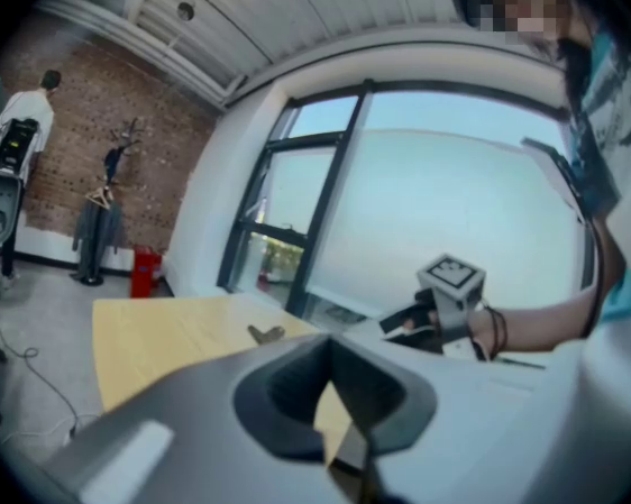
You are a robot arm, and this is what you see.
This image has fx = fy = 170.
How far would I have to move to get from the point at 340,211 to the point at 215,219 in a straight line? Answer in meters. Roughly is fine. 1.1
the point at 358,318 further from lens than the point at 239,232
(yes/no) No.
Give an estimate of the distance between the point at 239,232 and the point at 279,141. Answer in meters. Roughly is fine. 1.0
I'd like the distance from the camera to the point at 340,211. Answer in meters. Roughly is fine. 1.1
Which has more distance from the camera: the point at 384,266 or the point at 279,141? point at 279,141
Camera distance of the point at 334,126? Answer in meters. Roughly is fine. 1.4
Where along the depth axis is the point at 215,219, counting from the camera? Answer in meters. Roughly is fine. 1.4
